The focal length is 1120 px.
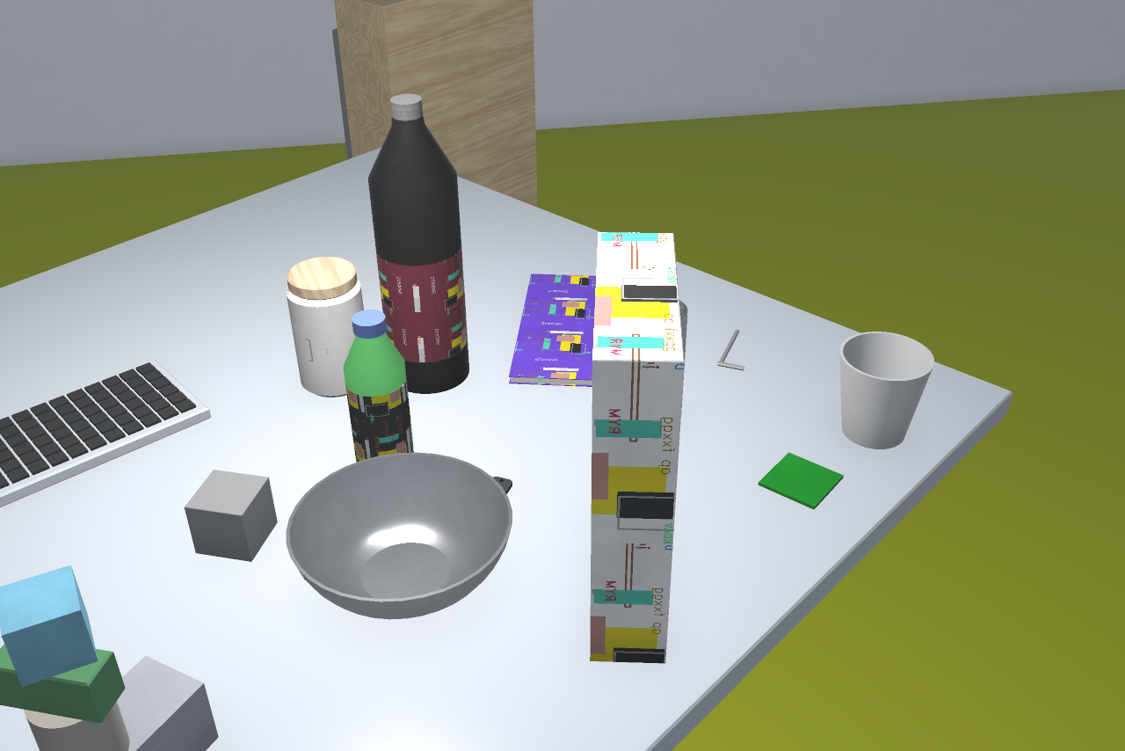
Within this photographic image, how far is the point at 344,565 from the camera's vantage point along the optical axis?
0.966m

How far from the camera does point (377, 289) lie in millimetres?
1394

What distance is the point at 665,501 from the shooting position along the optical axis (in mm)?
791

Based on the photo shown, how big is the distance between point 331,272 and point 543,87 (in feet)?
8.953

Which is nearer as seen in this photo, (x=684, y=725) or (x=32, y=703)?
(x=32, y=703)

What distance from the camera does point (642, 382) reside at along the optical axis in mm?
735

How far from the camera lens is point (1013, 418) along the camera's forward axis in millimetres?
2386

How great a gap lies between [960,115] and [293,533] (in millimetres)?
3528

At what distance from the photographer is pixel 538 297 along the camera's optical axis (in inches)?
53.33

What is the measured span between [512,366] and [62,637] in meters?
0.632

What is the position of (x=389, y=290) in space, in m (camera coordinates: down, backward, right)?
(-0.087, -1.143, -0.177)

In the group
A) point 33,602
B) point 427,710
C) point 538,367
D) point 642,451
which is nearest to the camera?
point 33,602

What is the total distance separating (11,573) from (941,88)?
3717 mm

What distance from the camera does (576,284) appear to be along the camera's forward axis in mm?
1382

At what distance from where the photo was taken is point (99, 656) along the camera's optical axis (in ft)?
2.274

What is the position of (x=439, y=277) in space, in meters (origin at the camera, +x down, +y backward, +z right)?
(-0.099, -1.130, -0.124)
